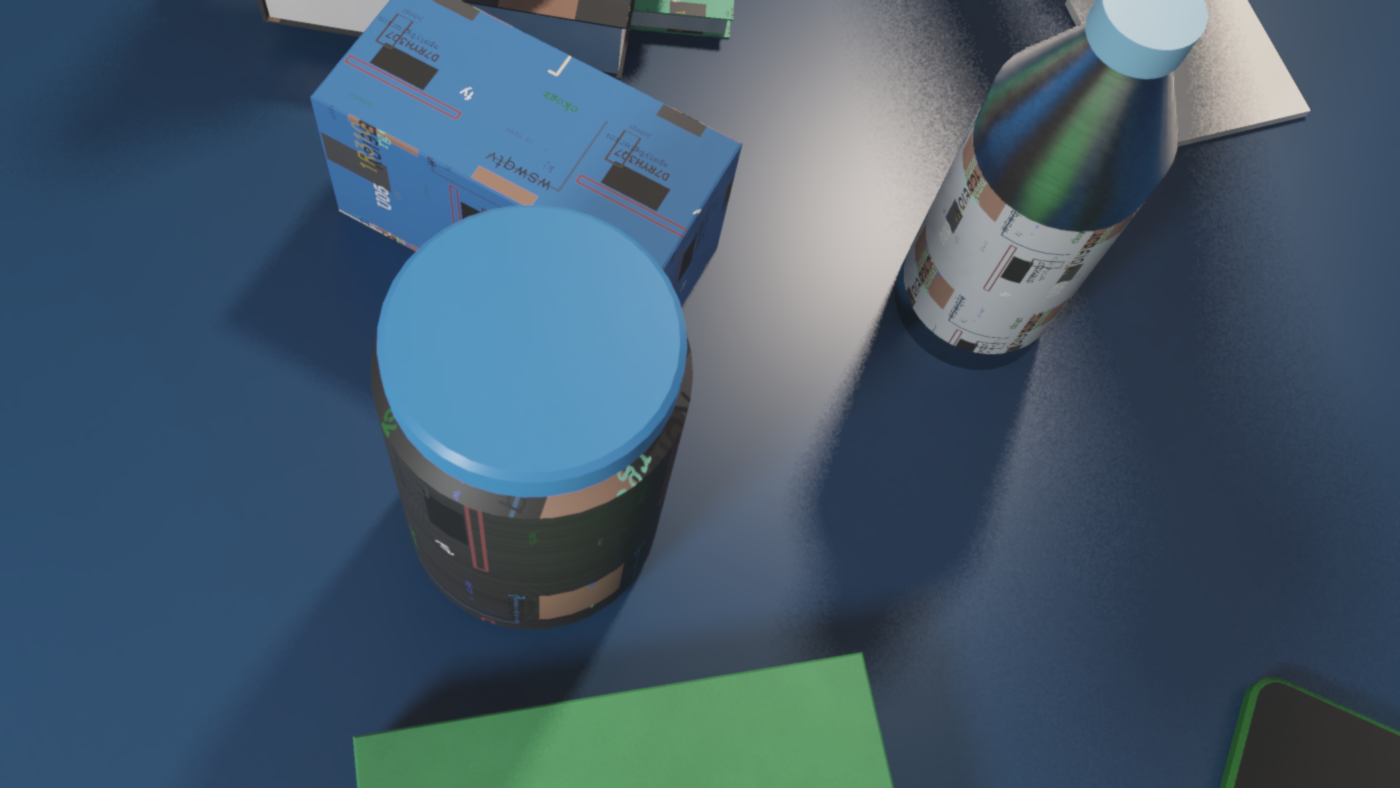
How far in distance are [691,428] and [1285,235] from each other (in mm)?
267

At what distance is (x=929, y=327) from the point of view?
1.693 ft

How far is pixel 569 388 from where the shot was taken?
0.35 m

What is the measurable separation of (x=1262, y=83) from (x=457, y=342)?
0.41m

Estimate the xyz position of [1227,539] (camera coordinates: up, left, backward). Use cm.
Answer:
(-5.4, -19.7, -51.2)

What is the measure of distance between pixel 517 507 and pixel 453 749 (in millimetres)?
111

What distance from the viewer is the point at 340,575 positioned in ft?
1.54

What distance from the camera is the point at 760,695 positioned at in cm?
44.0

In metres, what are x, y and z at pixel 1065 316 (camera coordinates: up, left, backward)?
(0.031, -0.145, -0.543)

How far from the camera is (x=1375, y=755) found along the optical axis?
47.7cm

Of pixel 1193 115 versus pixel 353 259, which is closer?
pixel 353 259

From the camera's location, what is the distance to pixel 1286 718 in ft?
1.57

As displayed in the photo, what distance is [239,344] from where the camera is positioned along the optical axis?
1.641 ft

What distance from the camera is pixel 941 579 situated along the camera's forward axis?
1.620 ft

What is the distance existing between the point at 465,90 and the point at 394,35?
3.3 cm

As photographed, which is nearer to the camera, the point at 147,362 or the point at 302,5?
the point at 147,362
